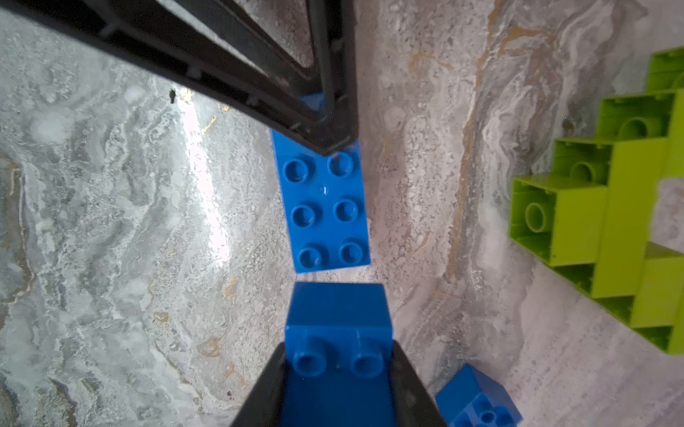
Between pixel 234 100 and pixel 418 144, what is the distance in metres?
0.094

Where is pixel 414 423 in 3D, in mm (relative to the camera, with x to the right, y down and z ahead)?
(17, 46, 65)

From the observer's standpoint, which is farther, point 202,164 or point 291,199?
point 202,164

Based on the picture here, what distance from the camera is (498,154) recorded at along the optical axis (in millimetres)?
136

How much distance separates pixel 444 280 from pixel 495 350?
0.189 ft

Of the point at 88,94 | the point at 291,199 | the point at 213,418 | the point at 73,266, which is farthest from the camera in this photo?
the point at 213,418

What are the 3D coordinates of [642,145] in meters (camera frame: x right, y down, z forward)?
(0.114, -0.024, 0.104)

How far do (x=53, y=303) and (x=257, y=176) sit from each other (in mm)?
149

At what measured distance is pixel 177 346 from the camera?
0.549ft

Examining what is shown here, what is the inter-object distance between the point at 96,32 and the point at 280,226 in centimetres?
10.7

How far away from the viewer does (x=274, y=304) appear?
16.0 cm

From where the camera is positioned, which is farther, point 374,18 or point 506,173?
point 506,173

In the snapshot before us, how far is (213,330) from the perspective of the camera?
16.4 centimetres

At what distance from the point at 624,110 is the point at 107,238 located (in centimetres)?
26.9

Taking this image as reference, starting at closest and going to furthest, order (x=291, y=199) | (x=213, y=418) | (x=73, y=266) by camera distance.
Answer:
(x=291, y=199)
(x=73, y=266)
(x=213, y=418)

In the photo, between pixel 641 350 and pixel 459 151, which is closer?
pixel 459 151

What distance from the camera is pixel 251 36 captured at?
0.307 feet

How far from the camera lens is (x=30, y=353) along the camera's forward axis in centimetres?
16.8

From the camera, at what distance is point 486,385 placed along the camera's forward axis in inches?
6.42

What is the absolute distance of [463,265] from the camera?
15.4cm

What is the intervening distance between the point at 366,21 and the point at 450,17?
38 millimetres

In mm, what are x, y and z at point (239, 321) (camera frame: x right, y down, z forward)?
(-62, 61, 163)

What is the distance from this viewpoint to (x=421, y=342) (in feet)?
0.551
